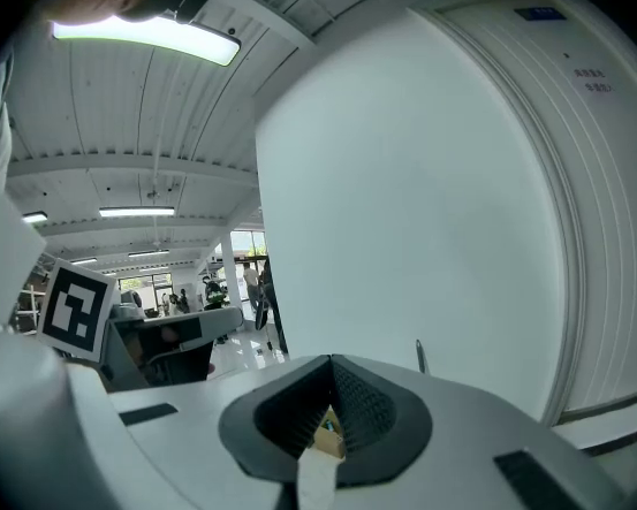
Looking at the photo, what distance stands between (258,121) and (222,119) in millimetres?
599

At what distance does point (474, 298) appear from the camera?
0.456m

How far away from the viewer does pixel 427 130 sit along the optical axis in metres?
0.526

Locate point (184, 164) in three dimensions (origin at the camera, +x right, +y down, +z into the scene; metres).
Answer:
(-1.799, -1.228, 1.919)

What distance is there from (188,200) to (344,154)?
135.44 inches

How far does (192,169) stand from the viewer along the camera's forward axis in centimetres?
202.0

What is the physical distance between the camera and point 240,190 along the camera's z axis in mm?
3142

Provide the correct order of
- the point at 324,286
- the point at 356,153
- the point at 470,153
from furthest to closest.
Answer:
the point at 324,286
the point at 356,153
the point at 470,153

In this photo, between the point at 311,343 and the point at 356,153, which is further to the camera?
the point at 311,343

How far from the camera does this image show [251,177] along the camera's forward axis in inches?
107.17

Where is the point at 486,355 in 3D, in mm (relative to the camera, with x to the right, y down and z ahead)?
(603, 358, 405)

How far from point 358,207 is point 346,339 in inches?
26.00

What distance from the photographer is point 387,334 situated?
2.239ft

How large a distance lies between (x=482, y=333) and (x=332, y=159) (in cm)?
101.3

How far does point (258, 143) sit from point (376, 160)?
1.190m

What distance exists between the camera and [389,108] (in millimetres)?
614

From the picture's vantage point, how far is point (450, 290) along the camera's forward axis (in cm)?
51.3

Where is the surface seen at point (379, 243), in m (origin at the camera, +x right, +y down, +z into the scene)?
(0.255, -0.050, 0.700)

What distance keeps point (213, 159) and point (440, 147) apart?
272.3cm

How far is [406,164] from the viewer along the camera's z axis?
1.972ft

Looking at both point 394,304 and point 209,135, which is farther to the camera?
point 209,135

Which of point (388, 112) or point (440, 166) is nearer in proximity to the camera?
point (440, 166)

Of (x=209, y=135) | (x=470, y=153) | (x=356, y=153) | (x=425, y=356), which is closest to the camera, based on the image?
(x=470, y=153)
